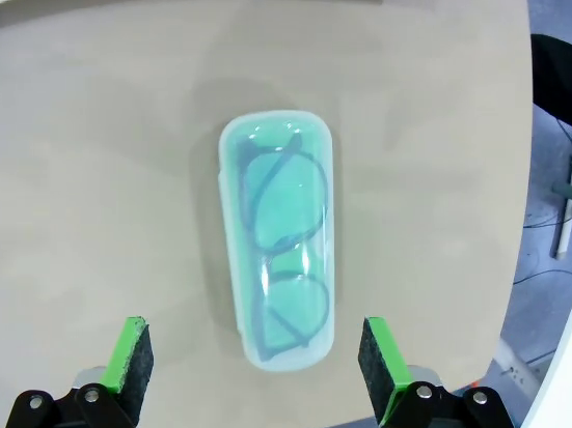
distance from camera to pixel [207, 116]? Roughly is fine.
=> ~8 in.
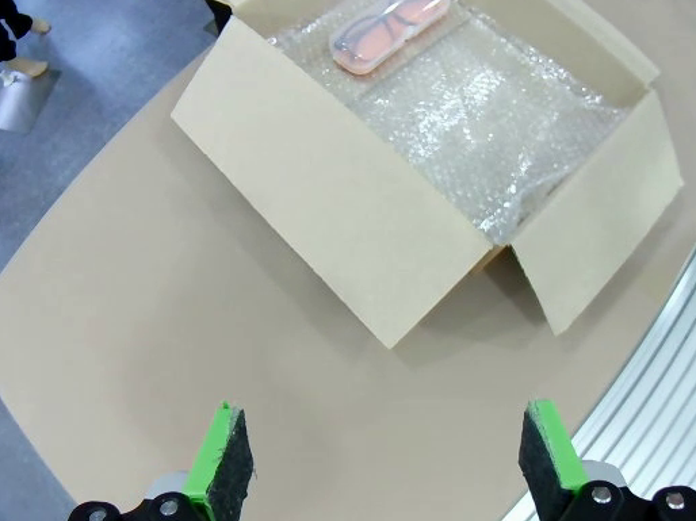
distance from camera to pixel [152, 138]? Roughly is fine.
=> ~21 in.
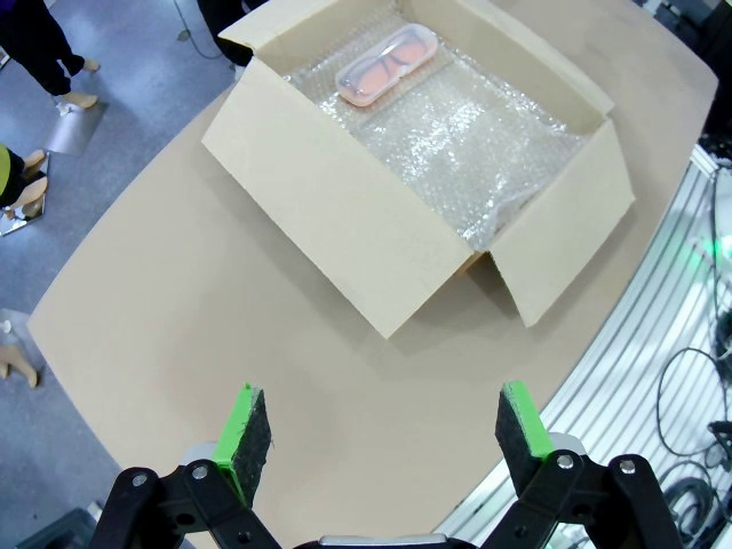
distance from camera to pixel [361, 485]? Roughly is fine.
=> ~17 in.
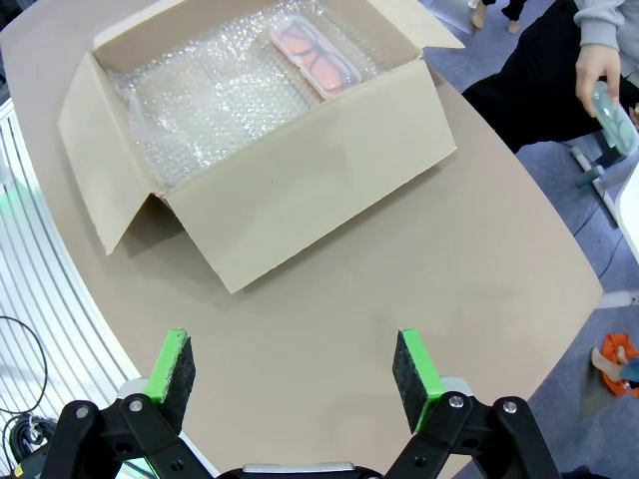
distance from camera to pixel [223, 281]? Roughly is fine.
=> ~15 in.
